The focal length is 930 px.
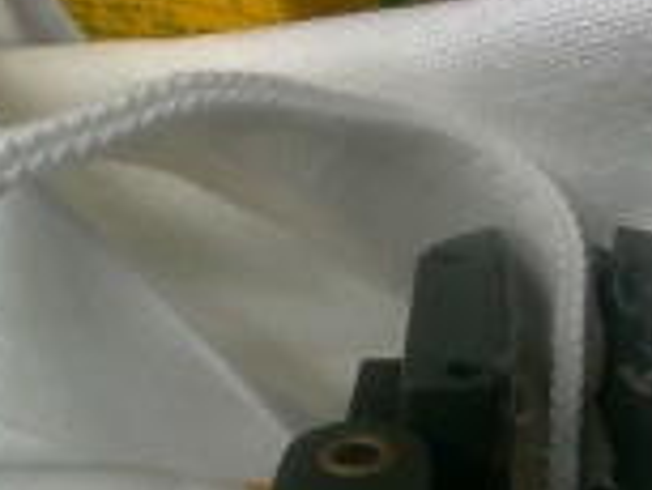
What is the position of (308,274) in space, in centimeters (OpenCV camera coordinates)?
(-0.2, 0.4, 11.5)

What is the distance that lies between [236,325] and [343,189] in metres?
0.036

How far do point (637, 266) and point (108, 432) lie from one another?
0.211 feet

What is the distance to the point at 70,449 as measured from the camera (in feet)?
0.379

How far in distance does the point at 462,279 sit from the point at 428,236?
0.037 feet

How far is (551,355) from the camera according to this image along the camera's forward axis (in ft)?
0.288

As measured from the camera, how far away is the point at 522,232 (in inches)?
3.59

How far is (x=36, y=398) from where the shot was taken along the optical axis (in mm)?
128

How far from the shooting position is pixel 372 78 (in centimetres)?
9.1

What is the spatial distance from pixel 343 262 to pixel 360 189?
1.9 cm

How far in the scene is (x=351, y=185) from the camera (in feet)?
0.304

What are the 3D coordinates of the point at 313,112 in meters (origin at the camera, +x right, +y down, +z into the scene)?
(-0.001, -0.012, 0.084)

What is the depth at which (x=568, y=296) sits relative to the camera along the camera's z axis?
0.286ft

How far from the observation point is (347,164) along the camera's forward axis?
3.56 inches

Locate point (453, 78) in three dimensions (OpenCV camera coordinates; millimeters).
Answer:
(12, -16, 89)

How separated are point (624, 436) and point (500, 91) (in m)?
0.035

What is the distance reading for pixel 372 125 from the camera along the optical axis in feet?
0.286
